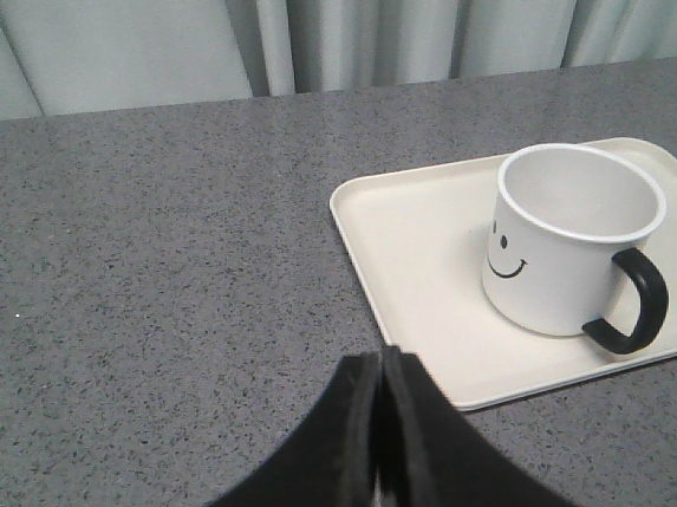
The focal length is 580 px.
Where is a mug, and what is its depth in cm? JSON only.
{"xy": [575, 213], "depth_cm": 37.1}
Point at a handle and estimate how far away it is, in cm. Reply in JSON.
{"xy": [639, 268], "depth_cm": 29.3}
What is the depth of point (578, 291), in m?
0.315
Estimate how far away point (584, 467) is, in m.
0.299
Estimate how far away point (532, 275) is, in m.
0.322
